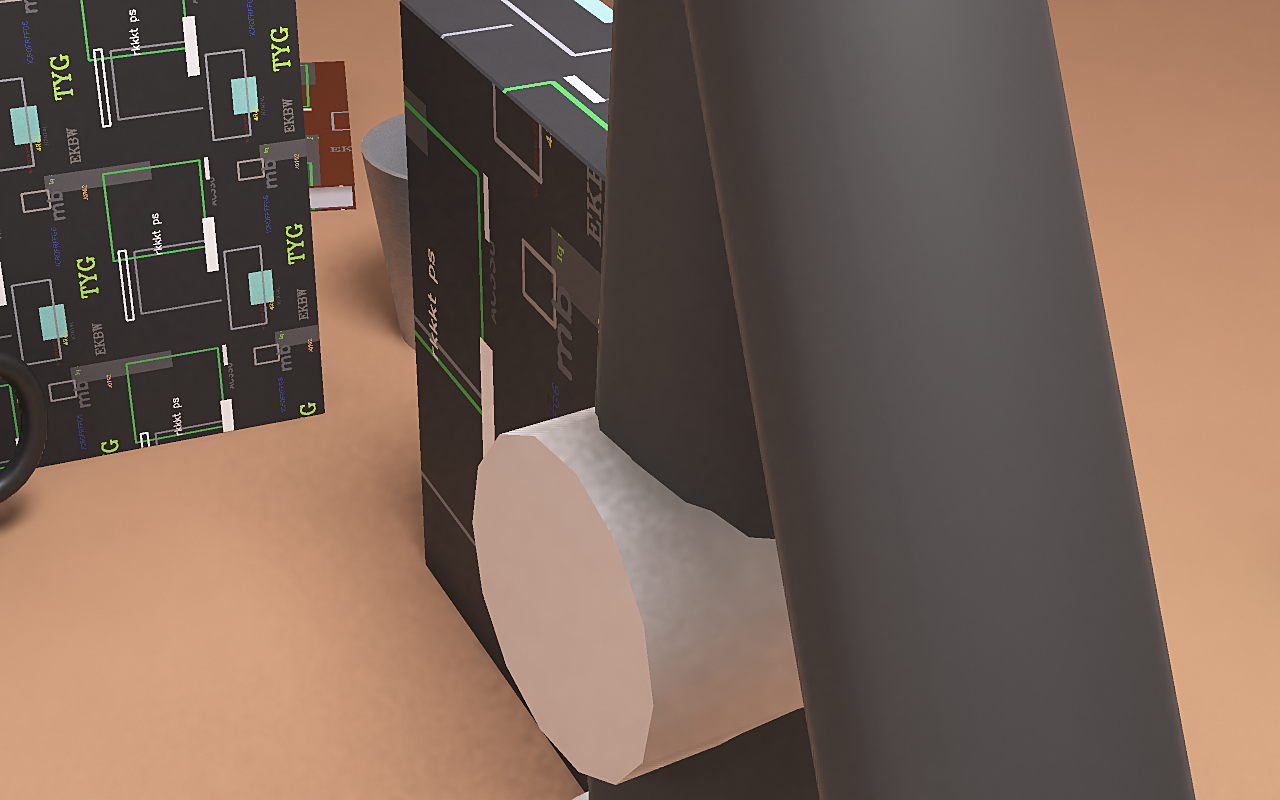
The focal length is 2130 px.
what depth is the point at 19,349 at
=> Measured from the camera, the point at 19,349 is 830 millimetres away.
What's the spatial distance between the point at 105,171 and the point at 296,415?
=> The point at 296,415 lies at a distance from the point at 105,171 of about 138 millimetres.
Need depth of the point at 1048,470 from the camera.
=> The camera's distance to the point at 1048,470 comes out to 376 millimetres.
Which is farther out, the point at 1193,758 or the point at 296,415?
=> Checking the point at 1193,758 against the point at 296,415, the farther from the camera turns out to be the point at 296,415.
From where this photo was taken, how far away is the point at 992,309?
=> The point at 992,309 sits 377 millimetres from the camera.
